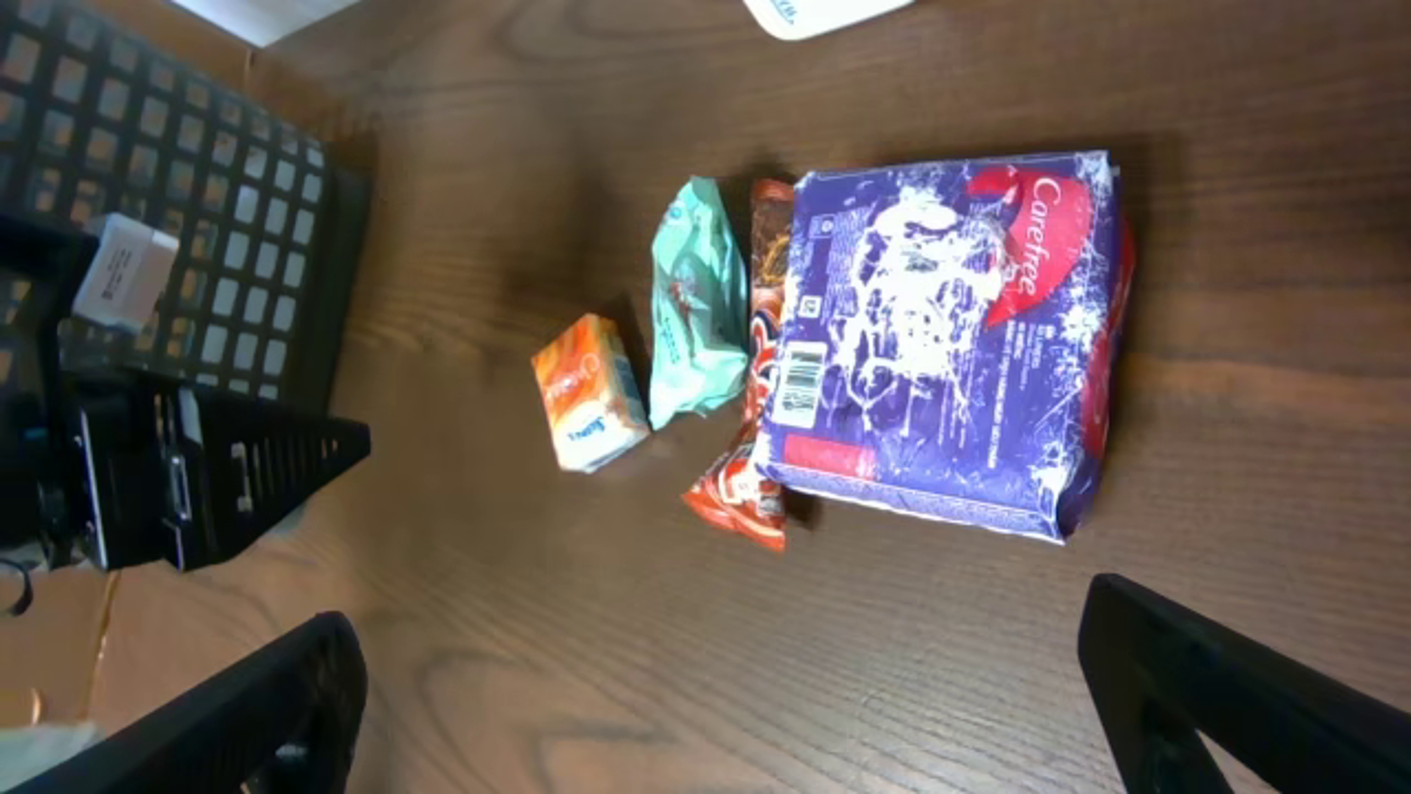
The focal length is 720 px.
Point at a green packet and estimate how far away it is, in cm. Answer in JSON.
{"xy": [697, 274], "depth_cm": 34.6}
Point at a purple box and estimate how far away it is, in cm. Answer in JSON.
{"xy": [957, 256], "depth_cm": 24.0}
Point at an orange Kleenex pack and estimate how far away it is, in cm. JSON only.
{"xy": [600, 428], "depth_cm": 37.1}
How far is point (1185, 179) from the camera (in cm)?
26.1
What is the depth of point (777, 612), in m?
0.33
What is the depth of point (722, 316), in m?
0.34
